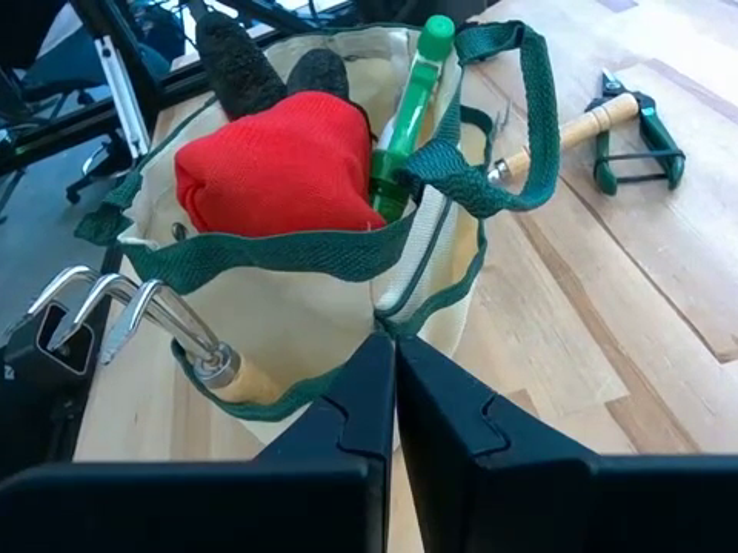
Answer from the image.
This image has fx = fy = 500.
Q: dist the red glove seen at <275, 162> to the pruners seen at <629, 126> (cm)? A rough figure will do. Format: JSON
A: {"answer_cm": 30}
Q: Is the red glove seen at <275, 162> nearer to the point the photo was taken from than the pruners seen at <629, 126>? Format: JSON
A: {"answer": true}
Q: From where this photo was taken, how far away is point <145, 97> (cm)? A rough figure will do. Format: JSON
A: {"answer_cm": 64}
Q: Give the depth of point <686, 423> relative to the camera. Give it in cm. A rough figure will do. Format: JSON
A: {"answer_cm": 23}
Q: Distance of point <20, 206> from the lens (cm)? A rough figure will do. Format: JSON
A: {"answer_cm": 258}
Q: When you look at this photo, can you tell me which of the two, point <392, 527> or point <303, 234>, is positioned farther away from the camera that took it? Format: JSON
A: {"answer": "point <392, 527>"}
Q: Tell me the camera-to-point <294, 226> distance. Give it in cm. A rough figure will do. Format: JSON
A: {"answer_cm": 17}
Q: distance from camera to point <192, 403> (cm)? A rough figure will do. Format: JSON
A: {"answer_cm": 31}
